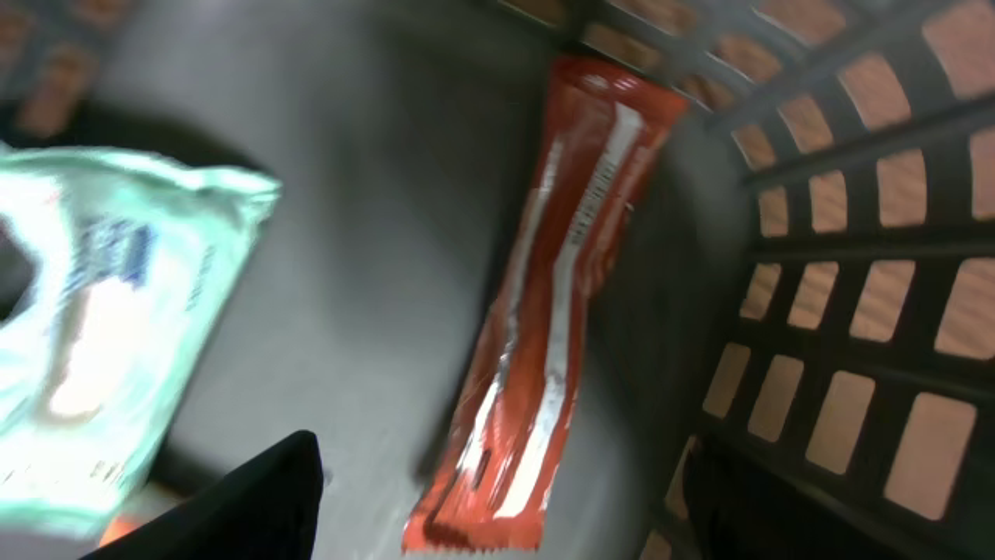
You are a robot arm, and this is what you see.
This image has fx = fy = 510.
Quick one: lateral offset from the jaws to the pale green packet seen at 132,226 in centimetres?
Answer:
For the pale green packet seen at 132,226: 10.3 centimetres left.
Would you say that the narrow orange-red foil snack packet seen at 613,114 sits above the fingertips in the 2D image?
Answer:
Yes.
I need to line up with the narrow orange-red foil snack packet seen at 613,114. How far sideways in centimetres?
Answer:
About 4.1 centimetres right.
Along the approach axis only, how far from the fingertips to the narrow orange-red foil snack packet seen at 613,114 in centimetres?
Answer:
The narrow orange-red foil snack packet seen at 613,114 is 12.2 centimetres ahead.
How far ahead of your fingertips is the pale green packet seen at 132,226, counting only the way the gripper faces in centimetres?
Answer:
Around 6.2 centimetres forward.
